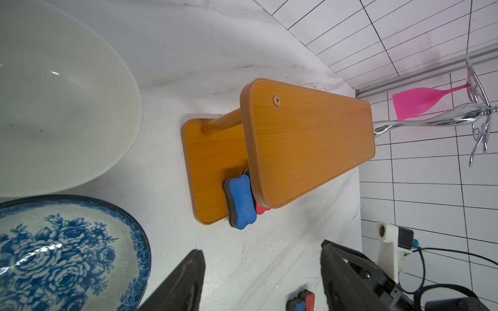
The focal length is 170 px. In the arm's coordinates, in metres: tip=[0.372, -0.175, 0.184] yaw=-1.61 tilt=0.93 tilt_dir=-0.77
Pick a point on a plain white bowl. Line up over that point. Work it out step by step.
Plain white bowl: at (53, 94)
Going straight down, the gripper lands at: (167, 217)
Offset right in the image ~ -0.109 m
Offset up in the image ~ 0.115 m
Image right, in the arm's axes = (cos(yaw), sin(yaw)) = (cos(-1.61), sin(-1.61)) = (-0.039, -0.999)
Image up, in the arm's axes = (-sin(yaw), cos(yaw)) = (0.999, -0.039)
Move = offset right * image right + offset up * image up = -0.109 * (-0.039, -0.999) + 0.115 * (0.999, -0.039) = (0.119, 0.104) m
Target = tip + move = (0.372, -0.175) + (0.119, 0.104) = (0.491, -0.071) m
Distance to move = sqrt(0.119**2 + 0.104**2) = 0.158 m
Already lined up (within 0.02 m)? 0.158 >= 0.02, so no
